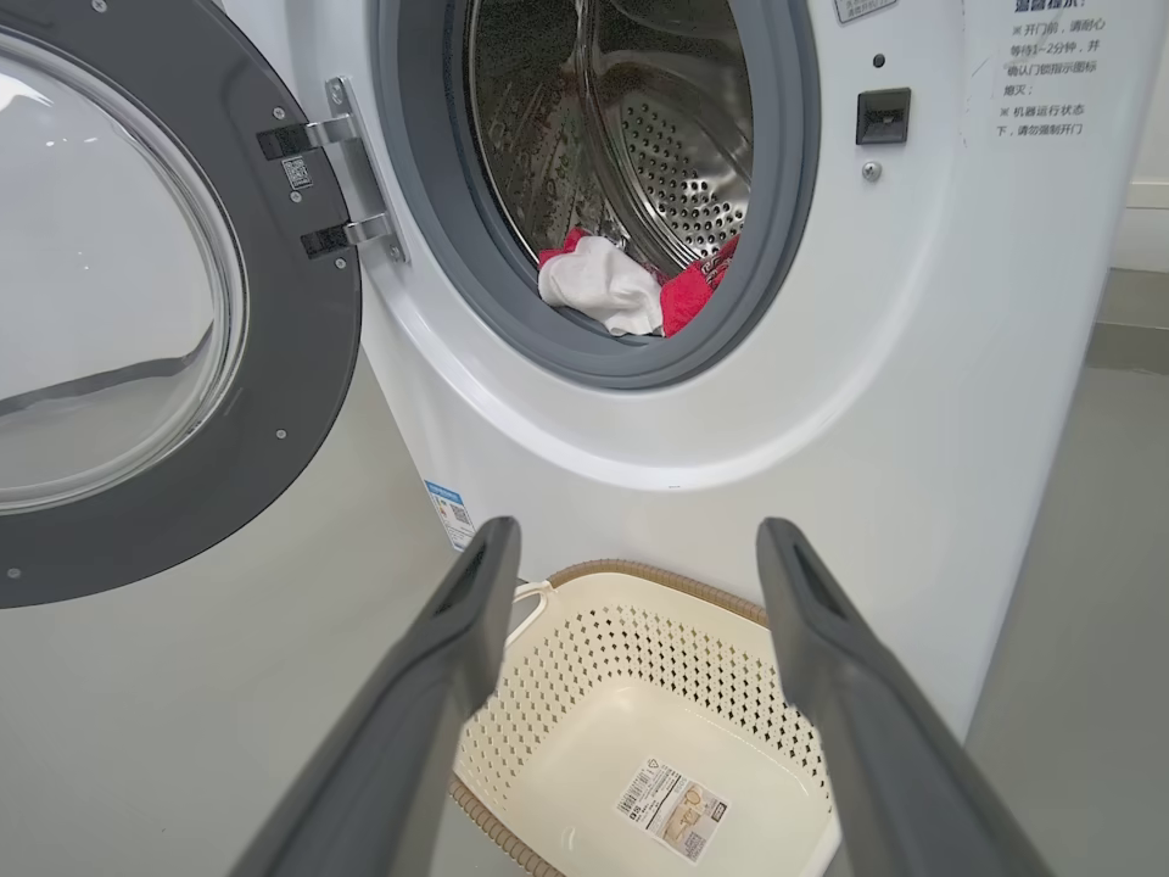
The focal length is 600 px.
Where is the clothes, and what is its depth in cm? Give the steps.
Position in the image: (621, 288)
Edges: (592, 318), (623, 252)
Apparent size = √((623 − 592)² + (318 − 252)²) = 73 px
Real size ≈ 6.0 cm
Depth = focal length × real size ÷ apparent size = 600 × 6.0 ÷ 73 = 49.3 cm
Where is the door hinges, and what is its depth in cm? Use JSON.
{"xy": [359, 176], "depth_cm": 48.1}
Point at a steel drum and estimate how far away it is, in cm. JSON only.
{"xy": [681, 158], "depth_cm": 71.6}
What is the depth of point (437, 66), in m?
0.44
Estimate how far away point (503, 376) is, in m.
0.54
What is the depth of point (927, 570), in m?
0.36
